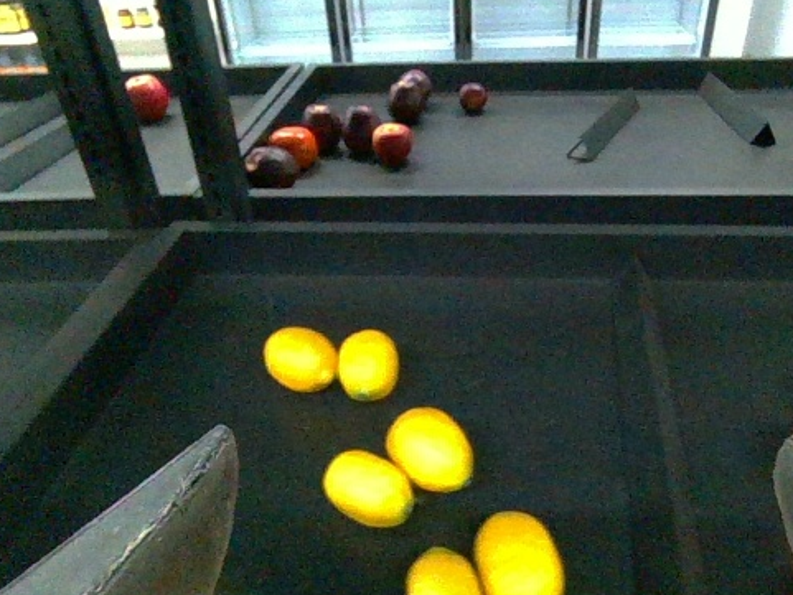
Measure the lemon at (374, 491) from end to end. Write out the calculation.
Actual size ≈ 8.3 cm
Edges: (327, 468), (411, 510)
Size in the image = sqrt((411 - 327)^2 + (510 - 468)^2) = 94 px
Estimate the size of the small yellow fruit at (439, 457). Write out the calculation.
Actual size ≈ 8.8 cm
Edges: (399, 416), (465, 483)
Size in the image = sqrt((465 - 399)^2 + (483 - 416)^2) = 94 px
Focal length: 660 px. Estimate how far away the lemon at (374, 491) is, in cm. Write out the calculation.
Depth = focal length * actual size / size in the image = 660 * 8.3 / 94 = 58.3 cm
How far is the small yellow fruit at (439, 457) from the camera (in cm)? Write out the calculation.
Depth = focal length * actual size / size in the image = 660 * 8.8 / 94 = 61.8 cm
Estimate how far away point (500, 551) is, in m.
0.500
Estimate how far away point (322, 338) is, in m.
0.735
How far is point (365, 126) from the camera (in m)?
1.271
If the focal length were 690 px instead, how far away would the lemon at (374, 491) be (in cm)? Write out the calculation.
Depth = focal length * actual size / size in the image = 690 * 8.3 / 94 = 60.9 cm
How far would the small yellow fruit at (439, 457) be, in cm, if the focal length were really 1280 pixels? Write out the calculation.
Depth = focal length * actual size / size in the image = 1280 * 8.8 / 94 = 119.8 cm
